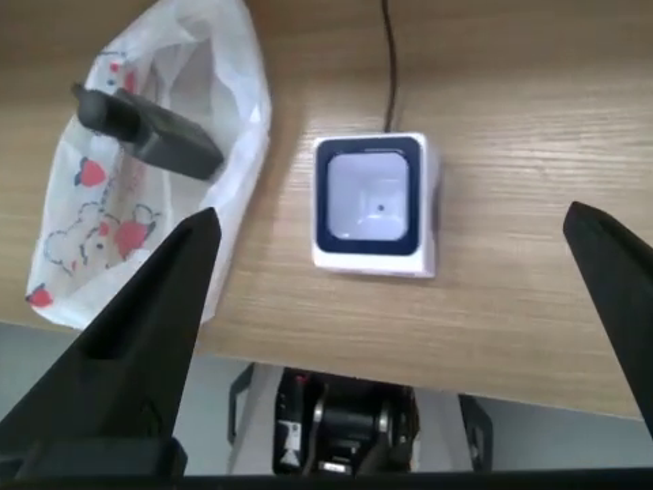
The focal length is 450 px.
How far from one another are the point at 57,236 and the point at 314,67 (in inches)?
11.69

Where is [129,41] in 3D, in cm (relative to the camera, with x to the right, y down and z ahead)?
(-18.6, -19.4, 43.4)

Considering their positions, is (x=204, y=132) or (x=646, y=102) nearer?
(x=646, y=102)

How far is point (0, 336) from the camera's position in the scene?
1617 millimetres

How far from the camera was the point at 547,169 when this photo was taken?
35.2 centimetres

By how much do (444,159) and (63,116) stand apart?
45.9 cm

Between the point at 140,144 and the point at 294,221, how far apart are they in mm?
148

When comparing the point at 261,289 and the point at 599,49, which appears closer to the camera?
the point at 599,49

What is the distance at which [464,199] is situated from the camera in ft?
1.231

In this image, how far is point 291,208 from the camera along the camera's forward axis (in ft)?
1.427

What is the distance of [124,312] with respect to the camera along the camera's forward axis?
0.088 meters

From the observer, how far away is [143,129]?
1.243 feet

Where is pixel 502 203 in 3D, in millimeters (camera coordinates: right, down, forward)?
(148, -35, 363)

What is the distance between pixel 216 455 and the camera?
1272 millimetres

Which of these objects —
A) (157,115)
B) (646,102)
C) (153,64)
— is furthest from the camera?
(153,64)

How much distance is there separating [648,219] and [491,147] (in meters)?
0.132

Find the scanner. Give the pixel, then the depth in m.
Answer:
[377,204], 0.342 m

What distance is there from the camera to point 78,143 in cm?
46.7
